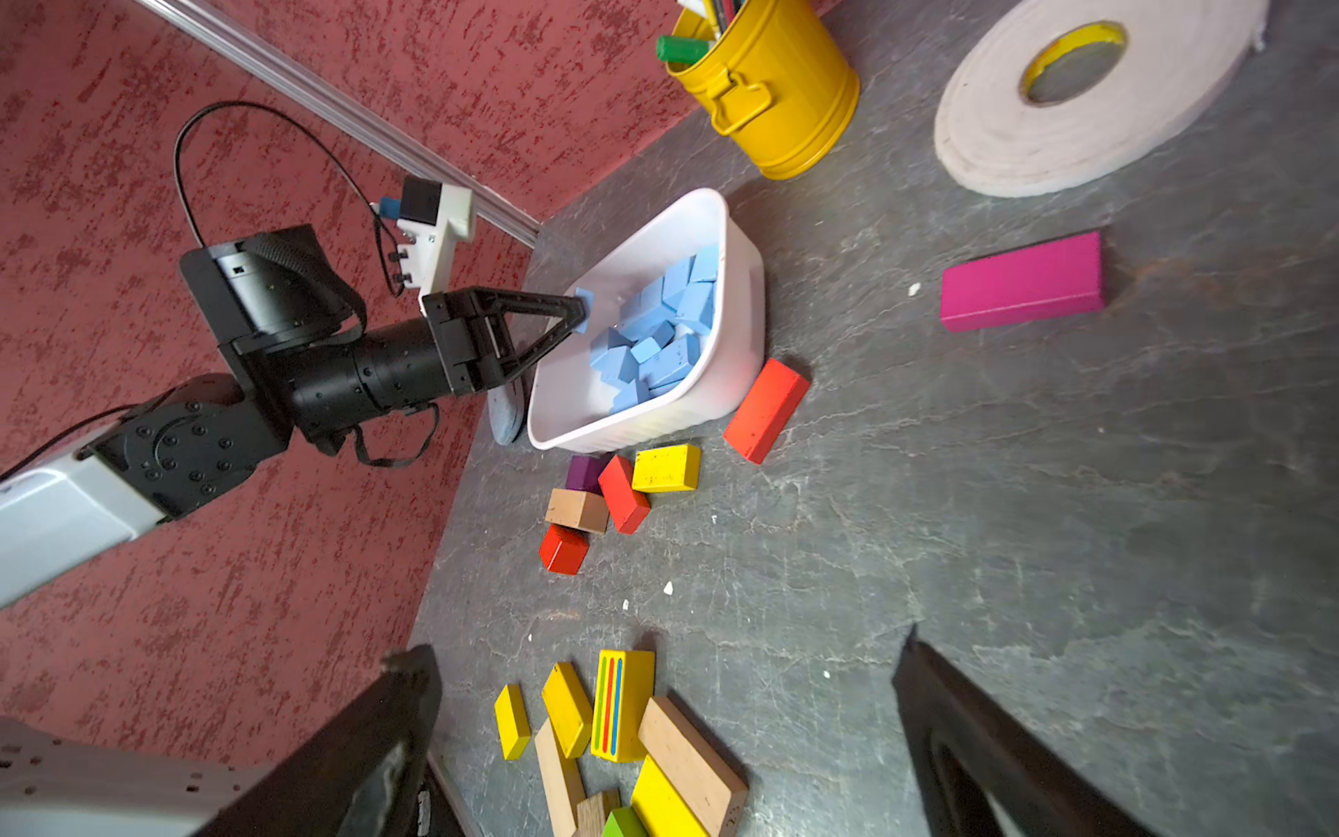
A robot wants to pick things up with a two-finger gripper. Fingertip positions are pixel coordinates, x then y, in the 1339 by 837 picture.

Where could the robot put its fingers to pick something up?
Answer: [[1017, 344], [1022, 243]]

